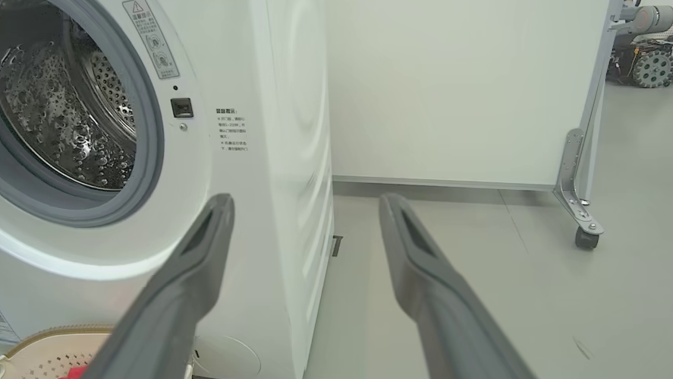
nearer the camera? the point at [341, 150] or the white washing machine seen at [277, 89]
The white washing machine seen at [277, 89]

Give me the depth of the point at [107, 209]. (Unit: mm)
459mm

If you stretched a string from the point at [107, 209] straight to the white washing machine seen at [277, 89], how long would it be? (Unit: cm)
28.0cm

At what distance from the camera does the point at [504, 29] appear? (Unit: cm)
88.7cm

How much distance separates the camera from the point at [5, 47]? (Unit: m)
0.459m

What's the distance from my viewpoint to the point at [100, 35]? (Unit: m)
0.353m

